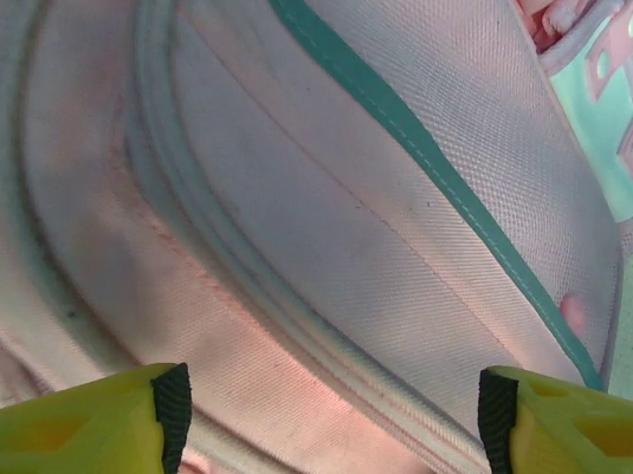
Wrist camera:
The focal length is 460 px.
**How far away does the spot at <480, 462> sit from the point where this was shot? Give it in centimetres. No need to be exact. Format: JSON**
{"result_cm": 13}

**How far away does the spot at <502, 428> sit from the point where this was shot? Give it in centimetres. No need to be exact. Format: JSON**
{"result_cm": 8}

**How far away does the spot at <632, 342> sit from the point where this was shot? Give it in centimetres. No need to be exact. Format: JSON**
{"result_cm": 47}

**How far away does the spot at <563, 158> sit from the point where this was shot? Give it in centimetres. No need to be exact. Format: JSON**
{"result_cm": 19}

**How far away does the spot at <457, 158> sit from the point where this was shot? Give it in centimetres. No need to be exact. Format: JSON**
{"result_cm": 15}

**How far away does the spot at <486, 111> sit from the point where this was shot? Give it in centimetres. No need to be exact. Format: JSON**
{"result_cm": 16}

